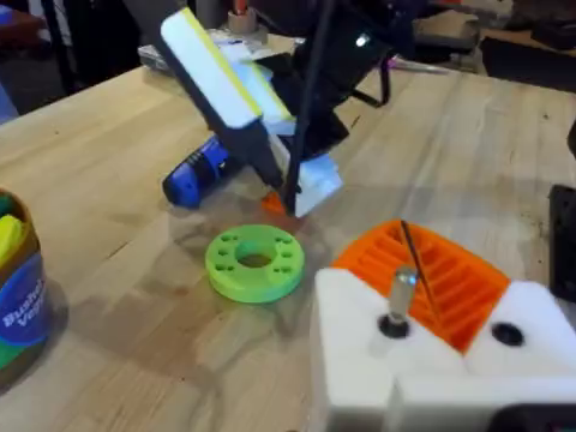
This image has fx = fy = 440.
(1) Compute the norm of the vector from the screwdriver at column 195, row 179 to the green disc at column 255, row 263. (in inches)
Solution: ~4.8 in
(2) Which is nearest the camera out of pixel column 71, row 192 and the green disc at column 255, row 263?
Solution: the green disc at column 255, row 263
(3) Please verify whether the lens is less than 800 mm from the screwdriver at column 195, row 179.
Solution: yes
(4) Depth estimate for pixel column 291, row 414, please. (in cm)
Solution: ~29.7 cm
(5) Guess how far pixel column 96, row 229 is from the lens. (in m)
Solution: ~0.441 m
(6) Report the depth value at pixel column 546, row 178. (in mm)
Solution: ~568 mm
